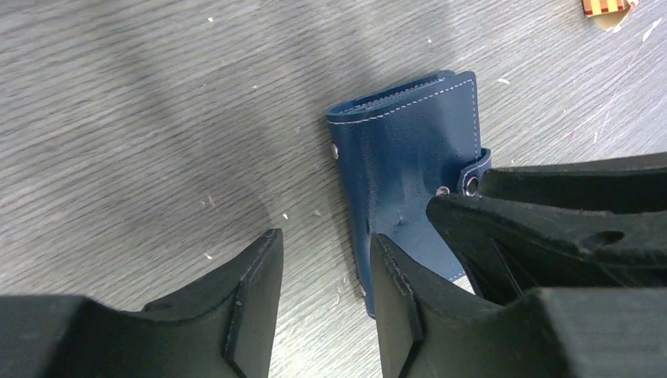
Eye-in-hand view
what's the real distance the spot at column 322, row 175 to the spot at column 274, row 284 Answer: Roughly 5.5 cm.
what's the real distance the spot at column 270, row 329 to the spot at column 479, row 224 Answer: Roughly 8.0 cm.
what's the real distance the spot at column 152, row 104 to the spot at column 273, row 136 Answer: Roughly 4.4 cm.
